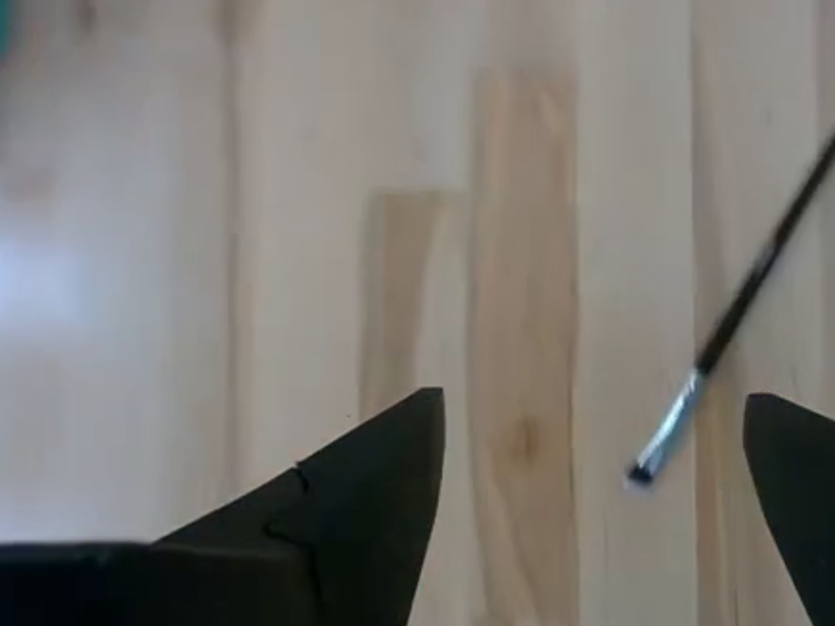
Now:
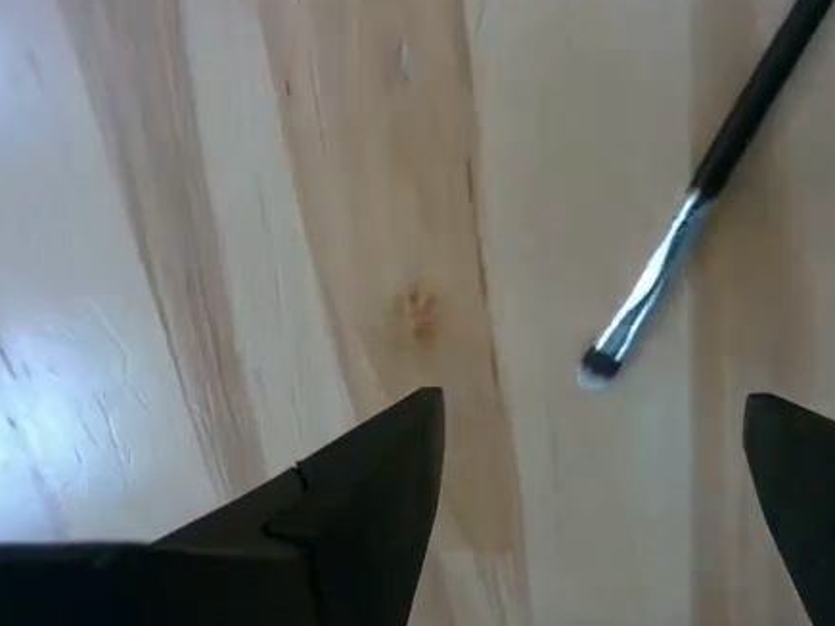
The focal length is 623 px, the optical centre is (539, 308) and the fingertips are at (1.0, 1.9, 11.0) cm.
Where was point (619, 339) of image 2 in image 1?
[653, 457]
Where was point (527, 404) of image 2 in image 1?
[590, 504]
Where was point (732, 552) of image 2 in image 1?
out of view
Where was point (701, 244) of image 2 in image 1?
[701, 403]
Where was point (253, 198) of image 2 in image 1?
[439, 358]
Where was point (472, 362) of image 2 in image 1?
[557, 474]
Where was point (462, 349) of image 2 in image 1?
[552, 465]
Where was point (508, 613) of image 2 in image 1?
out of view
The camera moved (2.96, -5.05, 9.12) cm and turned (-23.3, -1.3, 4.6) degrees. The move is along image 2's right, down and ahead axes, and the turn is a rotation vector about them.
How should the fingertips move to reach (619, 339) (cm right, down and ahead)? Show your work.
In image 1: (653, 457)
Lens distortion: small
With the camera's turn undone = (653, 457) rotated by (23.3, 1.3, -4.6) degrees = (668, 190)
Parallax in y = 190 - 339 = -149 px
Pixels from centre = 190 - 308 = -118 px
Depth = (focal length * move down - pixels from centre * move ahead) / parallax = (623 * (-5.05) - (-118) * 9.12) / (-149) = (-3146.15 - (-1076.16)) / (-149) = -2069.99 / (-149) = 13.9 cm
Right of the camera = (x - centre x) * depth / focal length = (619 - 539) * 13.9 / 623 = 1.8 cm
Down from the camera = (y - centre y) * depth / focal length = (339 - 308) * 13.9 / 623 = 0.7 cm
Offset = (right, down, depth) - fingertips = (1.8, 0.7, 13.9) - (1.0, 1.9, 11.0) = (0.8, -1.2, 2.9) cm
Between the fingers? no
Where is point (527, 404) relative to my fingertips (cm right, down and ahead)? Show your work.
In image 1: (590, 504)
Lens distortion: small
With the camera's turn undone = (590, 504) rotated by (23.3, 1.3, -4.6) degrees = (607, 240)
Parallax in y = 240 - 404 = -164 px
Pixels from centre = 240 - 308 = -68 px
Depth = (focal length * move down - pixels from centre * move ahead) / parallax = (623 * (-5.05) - (-68) * 9.12) / (-164) = (-3146.15 - (-620.16)) / (-164) = -2525.99 / (-164) = 15.4 cm
Right of the camera = (x - centre x) * depth / focal length = (527 - 539) * 15.4 / 623 = -0.3 cm
Down from the camera = (y - centre y) * depth / focal length = (404 - 308) * 15.4 / 623 = 2.4 cm
Offset = (right, down, depth) - fingertips = (-0.3, 2.4, 15.4) - (1.0, 1.9, 11.0) = (-1.3, 0.5, 4.4) cm
Between the fingers? no
